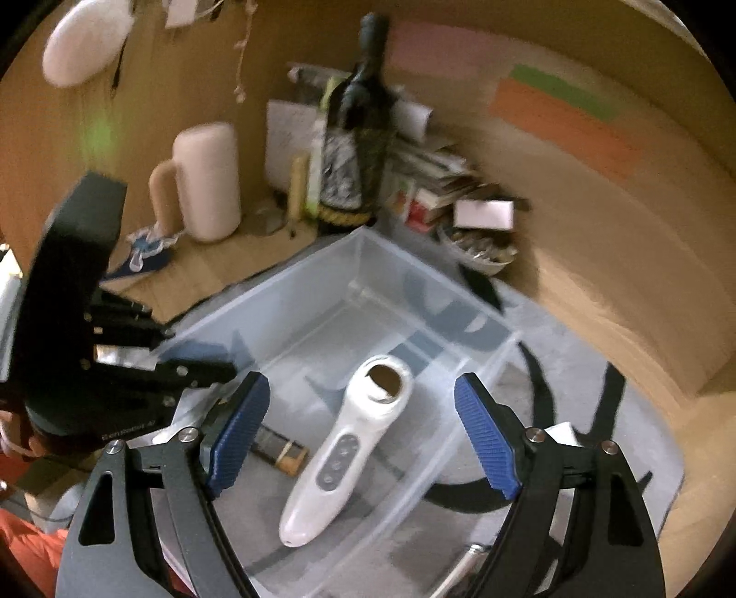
Seen from the camera, pixel (x=280, y=416) lies at a depth of 7.9 inches.
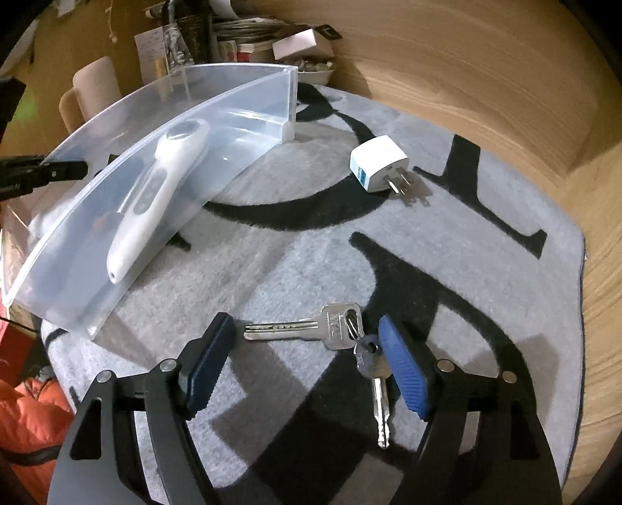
Seen from the camera, pixel (x=461, y=198) lies at a depth of 7.3 inches.
